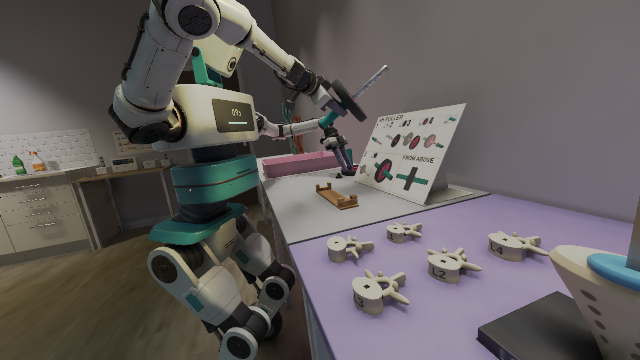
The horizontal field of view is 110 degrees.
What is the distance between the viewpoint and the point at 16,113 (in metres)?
2.590

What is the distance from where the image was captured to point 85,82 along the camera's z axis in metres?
2.730

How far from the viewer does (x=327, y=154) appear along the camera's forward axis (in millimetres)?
1641

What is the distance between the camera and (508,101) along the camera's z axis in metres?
0.604

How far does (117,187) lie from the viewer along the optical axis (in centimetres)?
300.3

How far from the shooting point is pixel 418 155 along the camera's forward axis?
0.712 meters

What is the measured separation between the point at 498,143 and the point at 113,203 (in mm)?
3959

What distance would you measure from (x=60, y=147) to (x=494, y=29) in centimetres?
418.2

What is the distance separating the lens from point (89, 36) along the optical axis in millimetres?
2672

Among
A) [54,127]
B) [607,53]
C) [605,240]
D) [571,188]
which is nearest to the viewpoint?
[605,240]

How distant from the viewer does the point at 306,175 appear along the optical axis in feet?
4.176

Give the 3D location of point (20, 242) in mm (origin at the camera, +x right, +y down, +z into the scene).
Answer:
(-3068, 640, 2342)

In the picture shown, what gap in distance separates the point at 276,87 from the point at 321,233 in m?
3.308

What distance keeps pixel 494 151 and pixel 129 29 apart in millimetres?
3928

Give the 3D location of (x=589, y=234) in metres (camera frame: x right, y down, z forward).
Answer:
(0.489, 0.099, 0.415)

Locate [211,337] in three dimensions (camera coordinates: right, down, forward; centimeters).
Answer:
(-59.3, 86.0, 124.8)

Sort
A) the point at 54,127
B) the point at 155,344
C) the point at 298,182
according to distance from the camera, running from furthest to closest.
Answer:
the point at 54,127, the point at 155,344, the point at 298,182

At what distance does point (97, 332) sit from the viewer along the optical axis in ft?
4.499

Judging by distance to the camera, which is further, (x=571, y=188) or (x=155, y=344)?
(x=155, y=344)

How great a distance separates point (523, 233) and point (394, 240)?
0.246 meters

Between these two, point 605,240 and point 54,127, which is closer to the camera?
point 605,240

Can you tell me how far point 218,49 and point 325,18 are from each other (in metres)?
1.219

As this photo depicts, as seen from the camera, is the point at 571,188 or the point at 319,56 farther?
the point at 319,56
